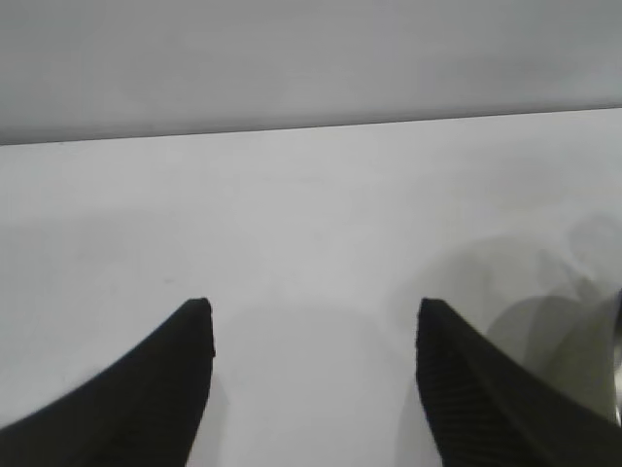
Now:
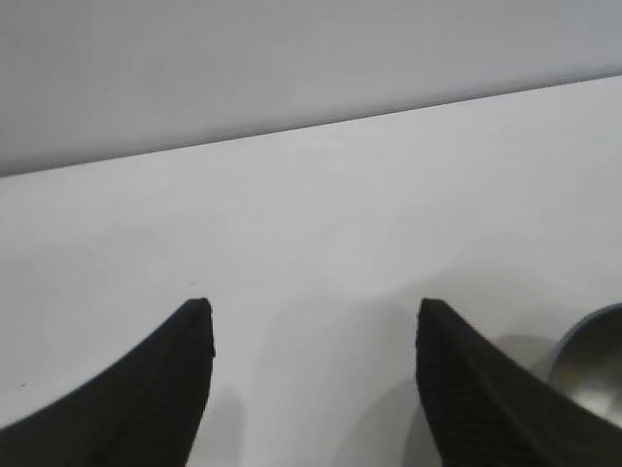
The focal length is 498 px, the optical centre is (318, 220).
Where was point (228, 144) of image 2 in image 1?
[215, 137]
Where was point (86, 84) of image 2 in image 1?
[69, 57]
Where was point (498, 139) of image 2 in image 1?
[491, 160]
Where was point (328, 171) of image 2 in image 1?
[316, 176]
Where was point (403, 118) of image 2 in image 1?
[398, 129]
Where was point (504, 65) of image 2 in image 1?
[503, 86]
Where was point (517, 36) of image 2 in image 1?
[518, 58]
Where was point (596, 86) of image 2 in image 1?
[589, 117]
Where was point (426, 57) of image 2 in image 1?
[426, 69]
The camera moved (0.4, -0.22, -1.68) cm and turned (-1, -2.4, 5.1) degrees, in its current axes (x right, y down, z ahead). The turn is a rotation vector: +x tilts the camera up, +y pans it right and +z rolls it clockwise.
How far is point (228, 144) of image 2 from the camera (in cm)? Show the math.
Match in image 1: (215, 137)
Lens distortion: small
Without the rotation = (215, 137) rotated by (1, 2.4, -5.1) degrees = (229, 137)
Parallax in y = 137 - 144 = -7 px, too small to triangulate
Estimated depth: about 37.0 cm
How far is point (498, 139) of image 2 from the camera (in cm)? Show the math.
Match in image 1: (491, 160)
Lens distortion: small
Without the rotation = (491, 160) rotated by (1, 2.4, -5.1) degrees = (509, 134)
Parallax in x = 509 - 498 = 11 px
Pixels from centre = 509 - 318 = 191 px
Depth = (focal length * move right - pixels from centre * move ahead) / parallax = (498 * 0.4 - 191 * (-1.68)) / 11 = (199.2 - (-320.88)) / 11 = 520.08 / 11 = 47.3 cm
